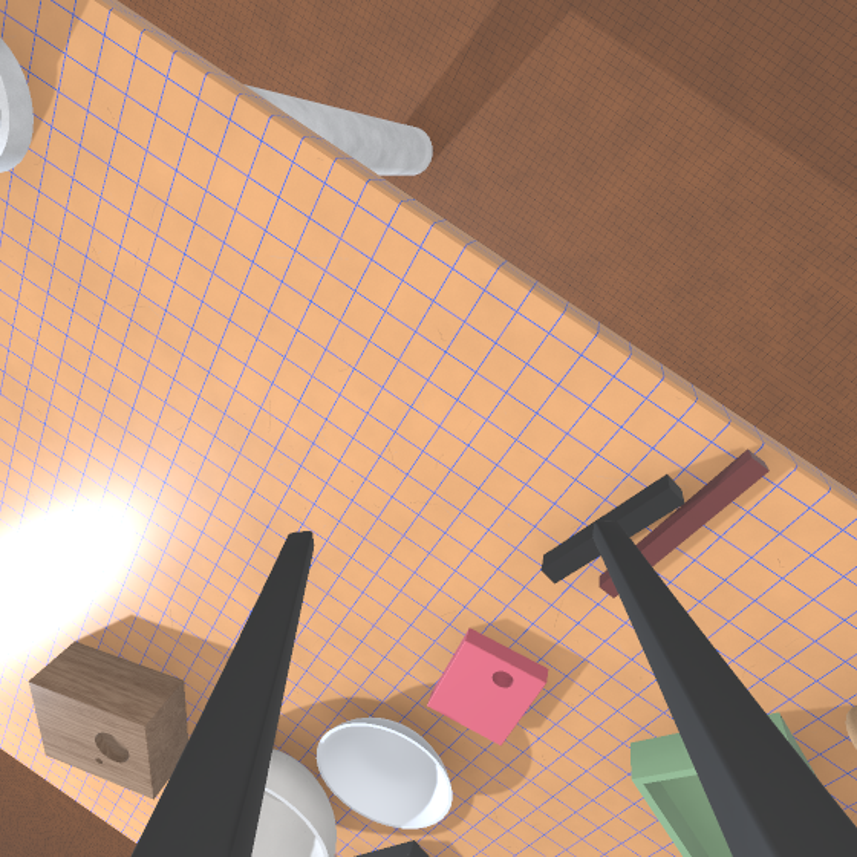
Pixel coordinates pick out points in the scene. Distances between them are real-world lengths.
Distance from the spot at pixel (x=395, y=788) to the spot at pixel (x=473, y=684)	16.2 centimeters
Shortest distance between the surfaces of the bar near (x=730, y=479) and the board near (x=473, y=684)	8.9 centimeters
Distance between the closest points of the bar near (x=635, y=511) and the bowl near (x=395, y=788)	18.6 centimeters
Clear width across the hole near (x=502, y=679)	1.6 centimeters
